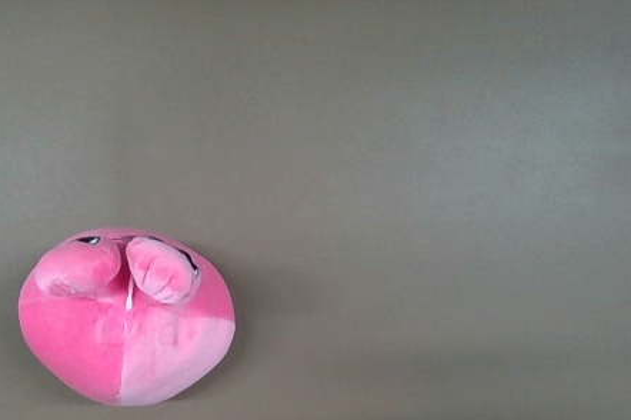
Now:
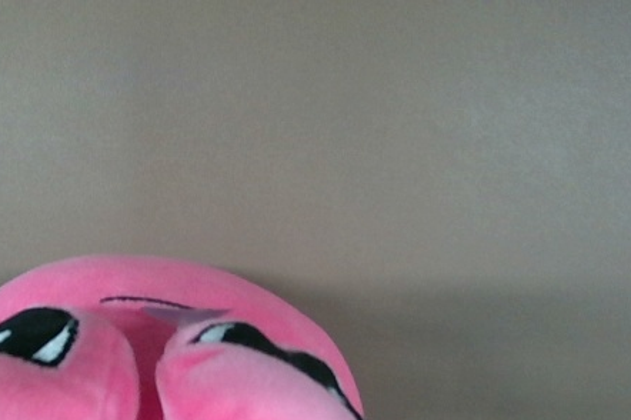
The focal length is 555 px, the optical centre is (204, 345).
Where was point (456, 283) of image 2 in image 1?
[286, 242]
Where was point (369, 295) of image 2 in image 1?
[241, 251]
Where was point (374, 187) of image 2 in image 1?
[239, 195]
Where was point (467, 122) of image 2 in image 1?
[282, 161]
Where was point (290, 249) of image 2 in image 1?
[198, 229]
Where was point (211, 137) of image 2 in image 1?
[155, 175]
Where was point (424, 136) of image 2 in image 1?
[261, 169]
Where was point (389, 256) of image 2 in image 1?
[249, 230]
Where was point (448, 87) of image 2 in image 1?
[271, 144]
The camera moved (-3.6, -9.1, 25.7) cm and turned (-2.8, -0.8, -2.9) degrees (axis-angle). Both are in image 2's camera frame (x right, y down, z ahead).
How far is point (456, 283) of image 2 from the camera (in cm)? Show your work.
Same point in image 1: (286, 242)
Lens distortion: small
Corrected for the turn = (286, 242) rotated by (2.8, 0.8, 2.9) degrees = (301, 218)
Disparity in x = 301 - 456 = -155 px
Pixels from centre = 301 - 204 = 97 px
Depth = (focal length * move right - pixels from centre * move ahead) / disparity = (555 * (-3.6) - 97 * 25.7) / (-155) = (-1998 - 2492.9) / (-155) = -4490.9 / (-155) = 29.0 cm
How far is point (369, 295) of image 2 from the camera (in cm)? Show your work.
Same point in image 1: (241, 251)
Lens distortion: small
Corrected for the turn = (241, 251) rotated by (2.8, 0.8, 2.9) degrees = (255, 225)
Disparity in x = 255 - 369 = -114 px
Pixels from centre = 255 - 204 = 51 px
Depth = (focal length * move right - pixels from centre * move ahead) / disparity = (555 * (-3.6) - 51 * 25.7) / (-114) = (-1998 - 1310.7) / (-114) = -3308.7 / (-114) = 29.0 cm
